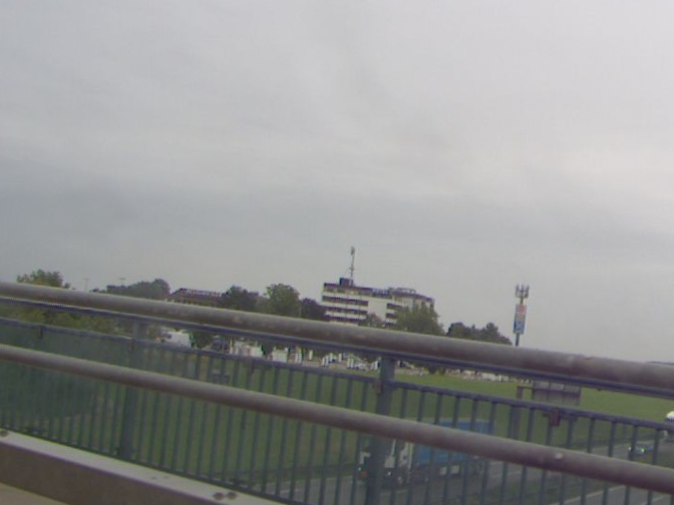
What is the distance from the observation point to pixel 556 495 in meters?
5.28

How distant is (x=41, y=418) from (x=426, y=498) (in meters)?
3.96

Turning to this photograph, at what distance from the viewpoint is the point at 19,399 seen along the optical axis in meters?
8.91

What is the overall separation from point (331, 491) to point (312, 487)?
189 millimetres

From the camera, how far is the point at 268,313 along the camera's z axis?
3.35 metres

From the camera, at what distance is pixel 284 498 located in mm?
6721

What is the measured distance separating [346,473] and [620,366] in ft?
12.9

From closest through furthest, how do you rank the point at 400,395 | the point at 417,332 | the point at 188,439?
1. the point at 417,332
2. the point at 400,395
3. the point at 188,439

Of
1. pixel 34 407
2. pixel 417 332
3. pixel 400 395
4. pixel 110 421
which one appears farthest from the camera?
pixel 34 407

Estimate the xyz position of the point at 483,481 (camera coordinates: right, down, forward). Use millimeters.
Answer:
(828, 1270, 5651)

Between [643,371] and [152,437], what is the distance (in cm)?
574

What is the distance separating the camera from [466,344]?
9.28ft

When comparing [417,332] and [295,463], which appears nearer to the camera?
[417,332]

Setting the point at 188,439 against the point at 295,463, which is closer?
the point at 295,463

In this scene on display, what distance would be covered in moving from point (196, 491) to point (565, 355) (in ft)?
16.9

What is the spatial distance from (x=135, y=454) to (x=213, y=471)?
34.0 inches

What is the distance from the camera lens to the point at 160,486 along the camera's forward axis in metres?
7.74

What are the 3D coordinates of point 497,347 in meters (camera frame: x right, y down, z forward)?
(0.45, 0.25, 2.79)

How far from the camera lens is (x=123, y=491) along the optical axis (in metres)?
7.59

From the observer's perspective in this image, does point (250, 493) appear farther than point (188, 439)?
No

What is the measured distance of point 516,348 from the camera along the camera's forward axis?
273 cm

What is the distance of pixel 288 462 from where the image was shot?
6762 millimetres

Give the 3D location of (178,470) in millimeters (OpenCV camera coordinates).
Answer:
(-1110, 1506, 7449)
